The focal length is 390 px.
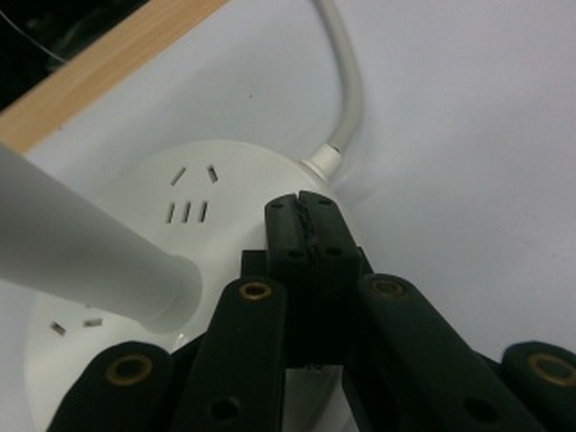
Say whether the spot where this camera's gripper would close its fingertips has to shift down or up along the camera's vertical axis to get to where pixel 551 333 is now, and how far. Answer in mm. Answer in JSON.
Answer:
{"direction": "down", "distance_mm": 25}

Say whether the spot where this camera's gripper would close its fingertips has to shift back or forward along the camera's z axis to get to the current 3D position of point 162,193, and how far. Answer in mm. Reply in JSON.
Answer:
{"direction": "forward", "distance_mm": 23}

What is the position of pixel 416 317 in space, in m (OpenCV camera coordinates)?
(0.021, 0.016, 0.064)

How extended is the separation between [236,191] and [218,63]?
10.6 centimetres

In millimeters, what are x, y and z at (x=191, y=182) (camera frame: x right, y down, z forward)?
(-34, -12, 135)

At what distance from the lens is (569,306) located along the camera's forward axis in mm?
114

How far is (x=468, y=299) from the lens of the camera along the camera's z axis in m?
0.12

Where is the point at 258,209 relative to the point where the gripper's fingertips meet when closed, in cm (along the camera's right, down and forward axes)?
(-1.1, -1.0, 0.9)

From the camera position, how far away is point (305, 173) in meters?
0.12

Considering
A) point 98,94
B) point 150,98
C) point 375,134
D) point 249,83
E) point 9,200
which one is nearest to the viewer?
point 9,200

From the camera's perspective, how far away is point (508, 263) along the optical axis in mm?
123

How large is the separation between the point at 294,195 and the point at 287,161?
24 millimetres

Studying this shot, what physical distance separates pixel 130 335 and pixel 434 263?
9.5 centimetres

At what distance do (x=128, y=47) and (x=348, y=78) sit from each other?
0.18 m

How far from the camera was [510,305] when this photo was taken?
11.8 cm

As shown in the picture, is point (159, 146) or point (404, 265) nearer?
point (404, 265)

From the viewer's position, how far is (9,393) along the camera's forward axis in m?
0.16

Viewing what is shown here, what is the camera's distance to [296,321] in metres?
0.08

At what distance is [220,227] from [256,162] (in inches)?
0.99

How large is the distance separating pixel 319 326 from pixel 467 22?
15.0 cm

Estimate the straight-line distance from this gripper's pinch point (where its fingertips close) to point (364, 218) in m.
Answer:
0.04

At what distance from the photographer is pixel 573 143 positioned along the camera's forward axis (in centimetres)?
13.2

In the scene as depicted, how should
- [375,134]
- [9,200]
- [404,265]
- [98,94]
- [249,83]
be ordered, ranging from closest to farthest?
[9,200] → [404,265] → [375,134] → [249,83] → [98,94]

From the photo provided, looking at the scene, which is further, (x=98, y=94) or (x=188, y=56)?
(x=98, y=94)

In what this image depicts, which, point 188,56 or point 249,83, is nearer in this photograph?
point 249,83

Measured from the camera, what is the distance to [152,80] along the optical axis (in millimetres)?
215

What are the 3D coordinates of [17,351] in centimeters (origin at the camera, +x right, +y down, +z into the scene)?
(-12.3, 6.2, 16.8)
